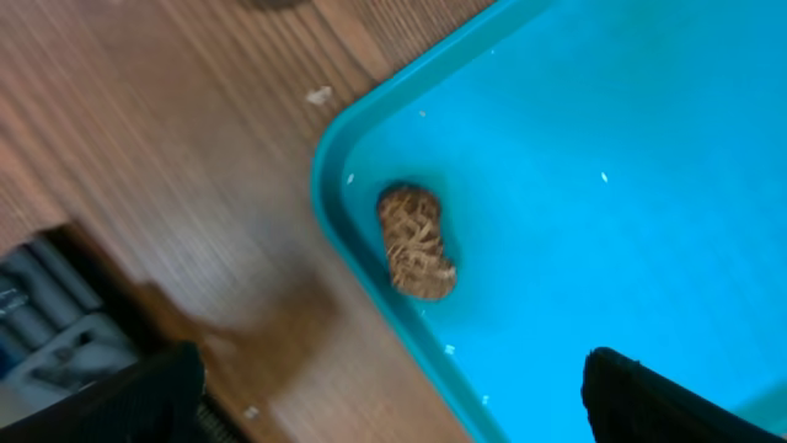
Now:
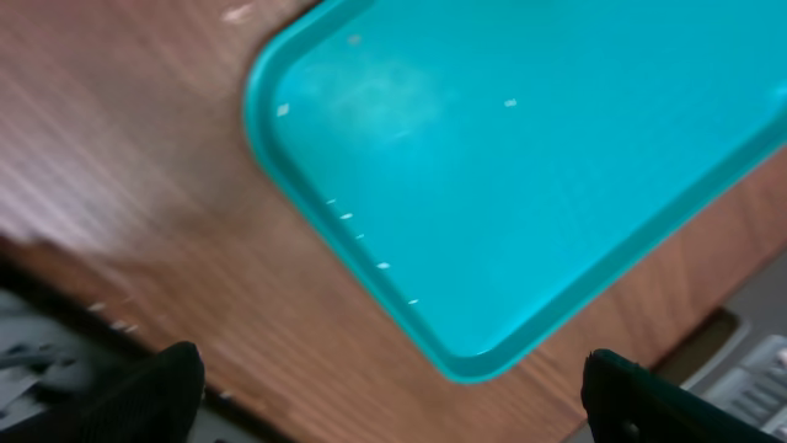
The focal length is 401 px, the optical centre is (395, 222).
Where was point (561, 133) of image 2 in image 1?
[677, 213]
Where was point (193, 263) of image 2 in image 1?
[260, 319]
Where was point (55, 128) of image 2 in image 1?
[173, 190]
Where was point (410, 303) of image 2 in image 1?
[480, 401]
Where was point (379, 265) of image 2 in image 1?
[444, 349]
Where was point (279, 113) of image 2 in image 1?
[347, 182]
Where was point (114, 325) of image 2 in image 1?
hidden
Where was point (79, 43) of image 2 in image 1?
[198, 125]
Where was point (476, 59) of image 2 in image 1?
[557, 130]
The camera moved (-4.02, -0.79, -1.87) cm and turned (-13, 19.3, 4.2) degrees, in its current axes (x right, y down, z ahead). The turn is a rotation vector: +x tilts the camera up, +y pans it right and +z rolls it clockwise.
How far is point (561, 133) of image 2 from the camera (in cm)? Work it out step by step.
Match in image 1: (677, 213)
Lens distortion: small
Without the rotation = (677, 213) rotated by (13, -19.3, -4.2) degrees = (510, 114)
Parallax in x = 510 - 561 = -51 px
Pixels from centre = 510 - 395 = 115 px
Depth = (focal length * move right - pixels from centre * move ahead) / parallax = (401 * (-4.02) - 115 * (-1.87)) / (-51) = (-1612.02 - (-215.05)) / (-51) = -1396.97 / (-51) = 27.4 cm
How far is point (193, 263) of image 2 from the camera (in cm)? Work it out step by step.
Match in image 1: (260, 319)
Lens distortion: small
Without the rotation = (260, 319) rotated by (13, -19.3, -4.2) degrees = (97, 251)
Parallax in x = 97 - 193 = -96 px
Pixels from centre = 97 - 395 = -298 px
Depth = (focal length * move right - pixels from centre * move ahead) / parallax = (401 * (-4.02) - (-298) * (-1.87)) / (-96) = (-1612.02 - 557.26) / (-96) = -2169.28 / (-96) = 22.6 cm
